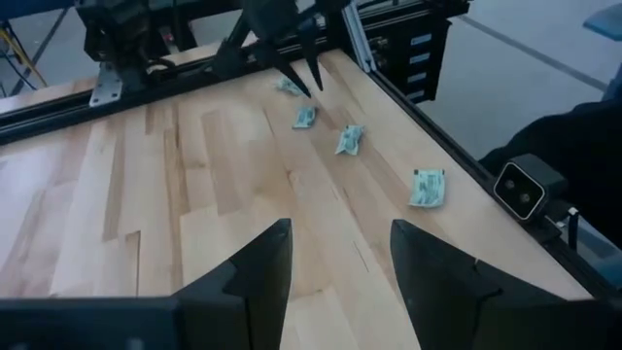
Can you tell me which is farther away, the spot at pixel (256, 64) or the spot at pixel (575, 50)?
The spot at pixel (575, 50).
is the camera less than 0.63 metres away from the spot at pixel (362, 187)
True or false?
True.
How much farther from the camera is the spot at pixel (238, 215) than the spot at pixel (374, 268)?
About 0.061 metres.
how far is the spot at pixel (362, 187) from the spot at pixel (238, 215) in real life
About 0.141 metres.
What's the distance from my viewpoint to the spot at pixel (22, 226)?
About 0.372 metres.
depth of the spot at pixel (522, 227)
About 0.293 metres.
